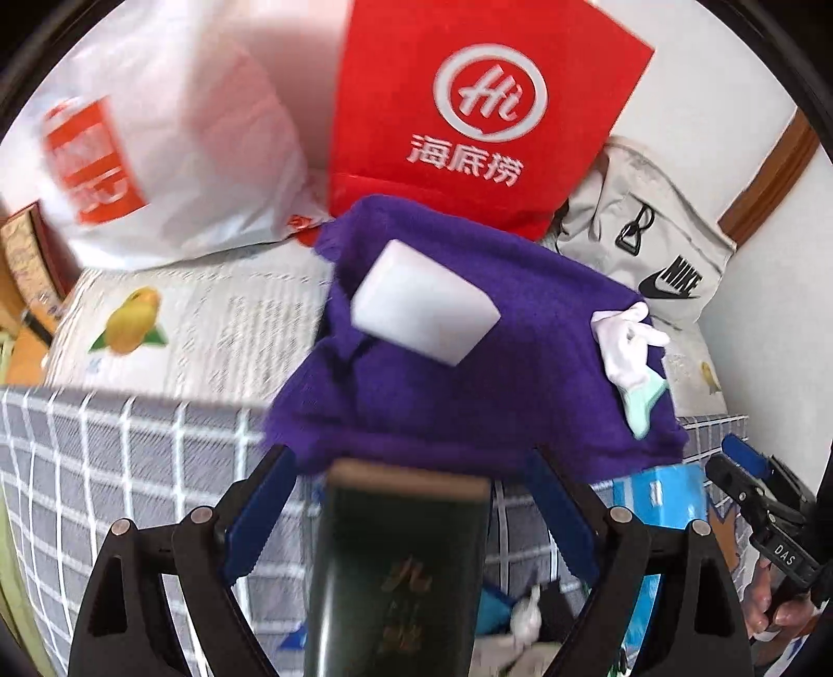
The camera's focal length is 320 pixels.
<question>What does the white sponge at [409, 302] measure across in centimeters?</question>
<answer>5.6</answer>
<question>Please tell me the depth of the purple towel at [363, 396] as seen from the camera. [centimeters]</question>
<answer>20.6</answer>
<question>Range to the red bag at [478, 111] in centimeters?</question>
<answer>18.3</answer>
